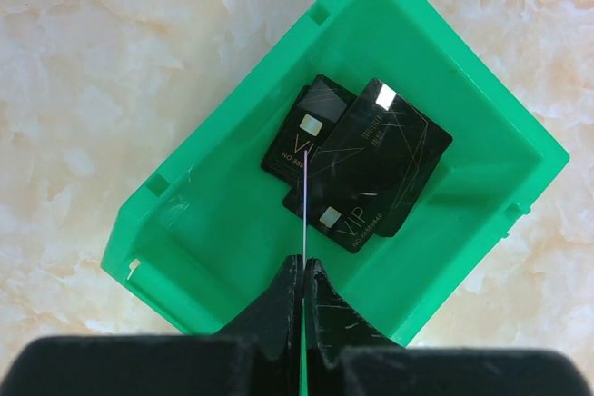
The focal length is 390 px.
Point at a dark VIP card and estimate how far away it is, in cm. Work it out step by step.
Position in the image: (323, 100)
Edges: (272, 174), (335, 83)
Size in the image = √((335 − 272)² + (174 − 83)²) = 111 px
True size ≈ 6.2 cm
Distance from the camera = focal length × true size ÷ size in the image = 390 × 6.2 ÷ 111 = 21.8 cm
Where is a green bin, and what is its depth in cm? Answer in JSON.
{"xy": [206, 233], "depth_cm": 22.5}
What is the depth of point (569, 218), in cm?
25.1
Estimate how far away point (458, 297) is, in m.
0.25
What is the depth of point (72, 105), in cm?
21.4
